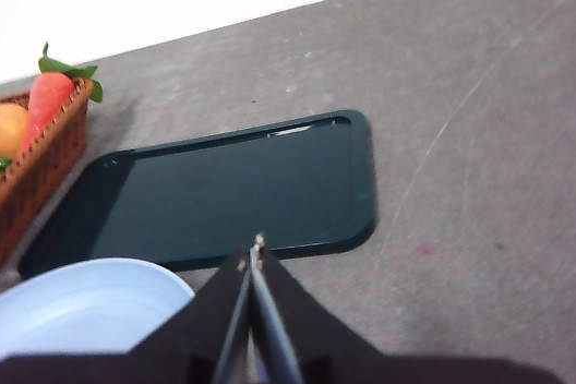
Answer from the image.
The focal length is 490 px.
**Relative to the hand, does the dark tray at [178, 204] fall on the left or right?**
Confirmed: left.

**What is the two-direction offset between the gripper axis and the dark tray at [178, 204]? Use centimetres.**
Move the gripper 5.7 centimetres to the left and 9.8 centimetres down.

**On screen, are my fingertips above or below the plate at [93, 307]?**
In the photo, the fingertips are above the plate at [93, 307].

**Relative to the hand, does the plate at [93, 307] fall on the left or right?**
Confirmed: left.

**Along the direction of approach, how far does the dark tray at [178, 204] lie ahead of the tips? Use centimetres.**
The dark tray at [178, 204]: 23.5 centimetres.

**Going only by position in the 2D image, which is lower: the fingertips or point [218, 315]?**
Point [218, 315] is lower in the 2D image.

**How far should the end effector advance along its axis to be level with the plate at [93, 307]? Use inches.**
6.0 inches more.

